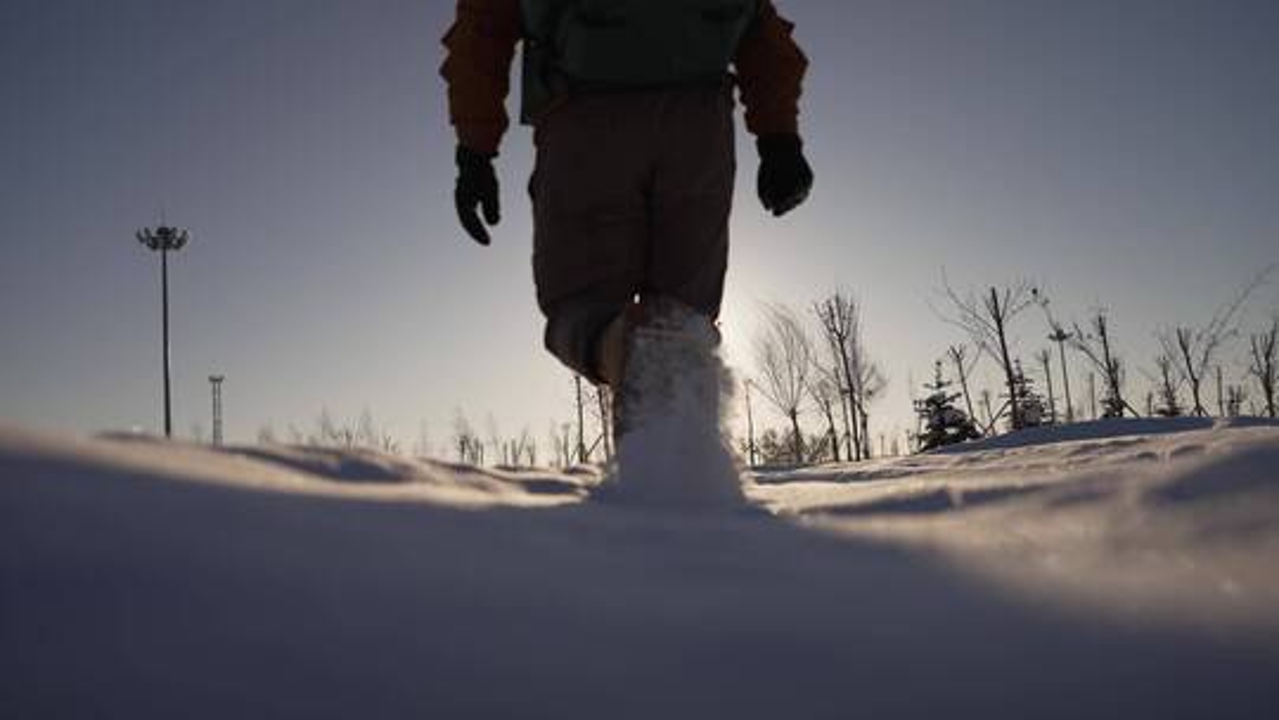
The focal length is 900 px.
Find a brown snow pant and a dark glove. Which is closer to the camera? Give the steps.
Brown snow pant: pixel (631, 209), depth ≈ 192.2 cm
Dark glove: pixel (477, 193), depth ≈ 211.6 cm
Depths: 192.2 < 211.6
Answer: brown snow pant
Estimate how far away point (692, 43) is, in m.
1.926
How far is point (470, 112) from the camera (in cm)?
205.2
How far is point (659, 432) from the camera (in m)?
1.486
